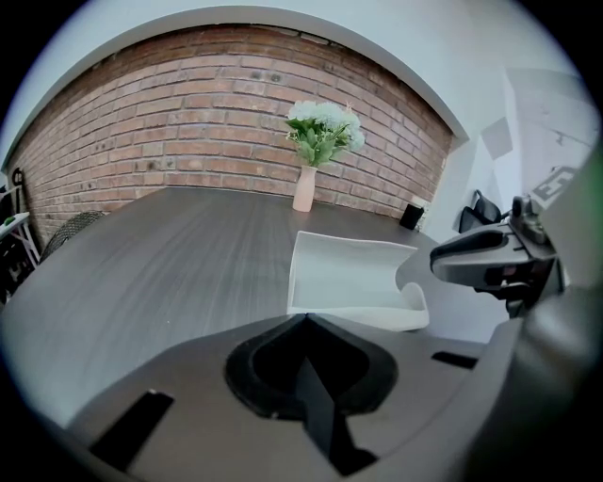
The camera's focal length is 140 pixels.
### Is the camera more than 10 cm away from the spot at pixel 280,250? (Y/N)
Y.

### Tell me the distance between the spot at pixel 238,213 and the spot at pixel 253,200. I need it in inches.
About 5 in, straight-line.

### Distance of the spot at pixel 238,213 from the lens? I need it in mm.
About 306 mm.

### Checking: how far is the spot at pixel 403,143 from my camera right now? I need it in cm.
Close to 52 cm.

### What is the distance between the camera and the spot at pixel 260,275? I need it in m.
Its depth is about 0.16 m.

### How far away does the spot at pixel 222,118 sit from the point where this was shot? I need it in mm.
That's 360 mm.

